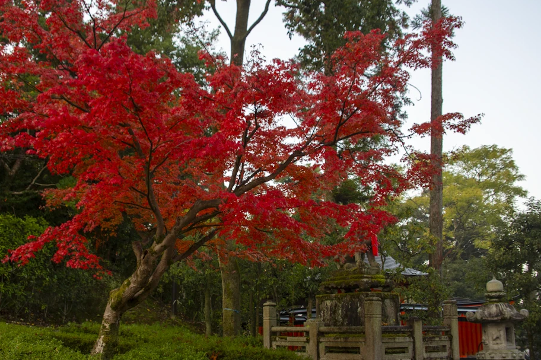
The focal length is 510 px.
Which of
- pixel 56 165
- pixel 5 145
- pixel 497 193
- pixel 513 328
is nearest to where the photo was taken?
pixel 5 145

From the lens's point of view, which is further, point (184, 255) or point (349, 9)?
point (349, 9)

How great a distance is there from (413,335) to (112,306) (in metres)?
6.02

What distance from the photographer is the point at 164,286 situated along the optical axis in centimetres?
2302

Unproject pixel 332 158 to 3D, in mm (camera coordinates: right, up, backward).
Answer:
(1069, 384, -9036)

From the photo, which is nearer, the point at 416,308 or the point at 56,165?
the point at 56,165

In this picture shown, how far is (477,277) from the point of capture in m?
16.4

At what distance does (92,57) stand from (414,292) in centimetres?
1152

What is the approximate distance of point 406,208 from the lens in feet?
67.6

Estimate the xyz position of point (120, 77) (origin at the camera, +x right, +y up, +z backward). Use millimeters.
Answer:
(-2041, 1385, -6828)

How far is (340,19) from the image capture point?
15362 millimetres

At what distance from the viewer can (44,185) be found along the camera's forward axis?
18.1 metres

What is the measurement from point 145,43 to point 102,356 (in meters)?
16.6

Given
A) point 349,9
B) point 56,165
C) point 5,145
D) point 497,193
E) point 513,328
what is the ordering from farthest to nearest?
point 497,193
point 349,9
point 513,328
point 56,165
point 5,145

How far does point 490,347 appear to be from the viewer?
12.2 m

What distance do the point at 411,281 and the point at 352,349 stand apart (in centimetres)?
616

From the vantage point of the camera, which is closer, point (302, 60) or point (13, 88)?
point (13, 88)

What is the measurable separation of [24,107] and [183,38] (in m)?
17.0

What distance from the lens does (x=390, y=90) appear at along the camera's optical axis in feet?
28.3

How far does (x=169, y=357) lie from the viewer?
23.8ft

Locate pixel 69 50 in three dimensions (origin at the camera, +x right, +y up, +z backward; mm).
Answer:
(-3381, 2172, -8385)

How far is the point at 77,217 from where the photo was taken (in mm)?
8601

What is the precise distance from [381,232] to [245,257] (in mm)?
6387
